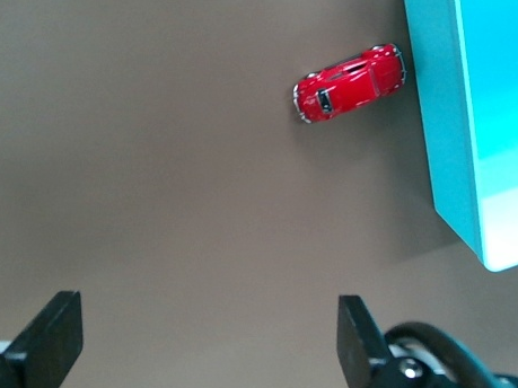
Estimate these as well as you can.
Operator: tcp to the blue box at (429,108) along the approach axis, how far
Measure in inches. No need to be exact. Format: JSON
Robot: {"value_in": 10}
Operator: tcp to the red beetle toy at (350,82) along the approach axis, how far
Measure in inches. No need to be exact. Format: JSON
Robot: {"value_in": 10}
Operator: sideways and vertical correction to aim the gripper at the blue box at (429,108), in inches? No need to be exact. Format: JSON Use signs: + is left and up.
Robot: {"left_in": -8, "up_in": 2}
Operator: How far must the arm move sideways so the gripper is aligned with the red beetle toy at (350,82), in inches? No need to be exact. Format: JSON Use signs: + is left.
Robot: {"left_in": -4}
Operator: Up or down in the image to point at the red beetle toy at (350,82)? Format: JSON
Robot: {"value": "up"}
